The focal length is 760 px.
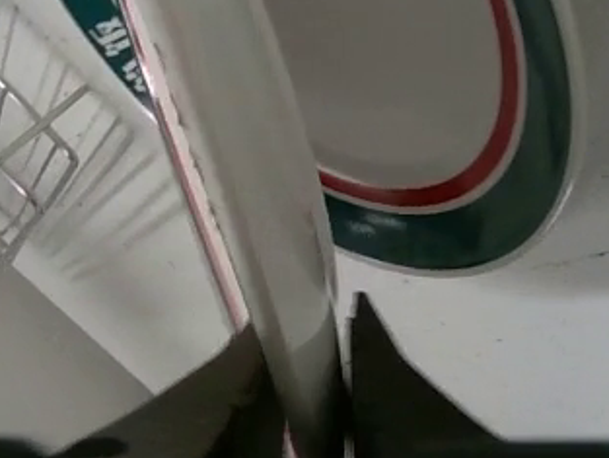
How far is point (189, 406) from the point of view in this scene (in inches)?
3.57

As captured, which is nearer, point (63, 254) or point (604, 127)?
point (604, 127)

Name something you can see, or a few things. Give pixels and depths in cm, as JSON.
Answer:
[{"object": "held plate", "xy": [214, 98], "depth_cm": 10.7}, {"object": "green-rimmed plate", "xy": [508, 78], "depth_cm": 16.5}]

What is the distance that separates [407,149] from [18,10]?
199 mm

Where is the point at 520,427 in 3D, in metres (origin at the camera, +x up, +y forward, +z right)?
(-0.084, 0.316, 0.091)

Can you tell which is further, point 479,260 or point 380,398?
point 479,260

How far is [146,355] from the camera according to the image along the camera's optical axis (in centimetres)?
73.4

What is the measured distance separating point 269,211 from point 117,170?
0.970 feet

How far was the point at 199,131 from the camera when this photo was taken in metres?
0.106

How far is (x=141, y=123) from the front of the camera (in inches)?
13.14

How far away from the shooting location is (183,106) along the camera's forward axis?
10.5 cm

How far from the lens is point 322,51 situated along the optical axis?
0.207m

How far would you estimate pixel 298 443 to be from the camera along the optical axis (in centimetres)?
11.6

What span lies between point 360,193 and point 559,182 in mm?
84

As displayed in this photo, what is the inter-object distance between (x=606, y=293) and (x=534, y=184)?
5.7cm

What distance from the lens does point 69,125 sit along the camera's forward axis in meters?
0.393

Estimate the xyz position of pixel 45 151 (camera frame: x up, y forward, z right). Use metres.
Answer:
(0.045, 0.447, -0.148)

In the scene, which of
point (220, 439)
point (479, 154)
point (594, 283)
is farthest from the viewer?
point (594, 283)
